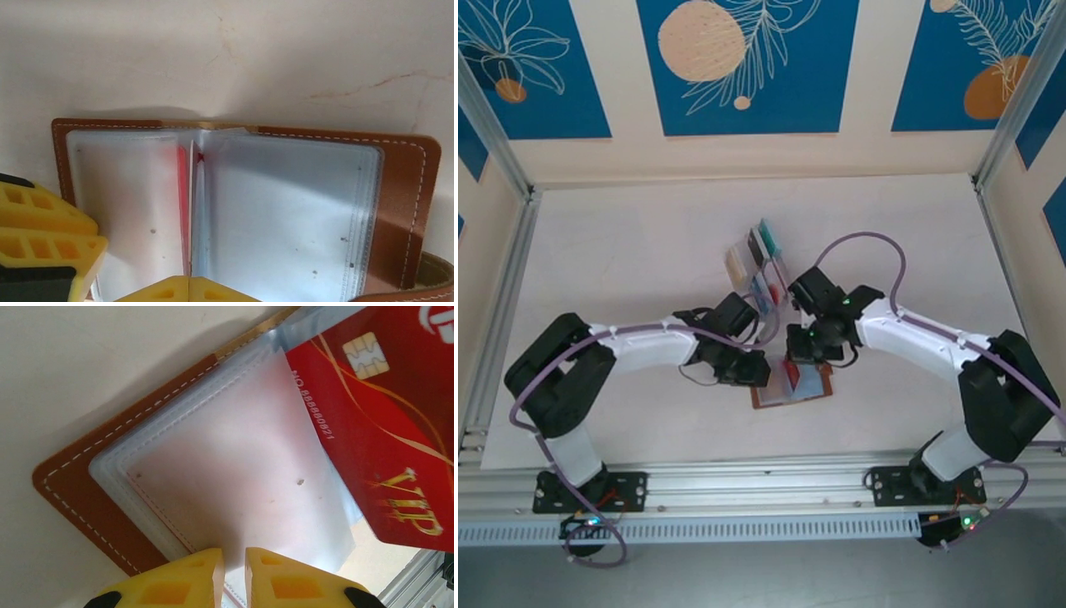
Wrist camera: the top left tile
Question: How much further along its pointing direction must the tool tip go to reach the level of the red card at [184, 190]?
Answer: around 5.7 centimeters

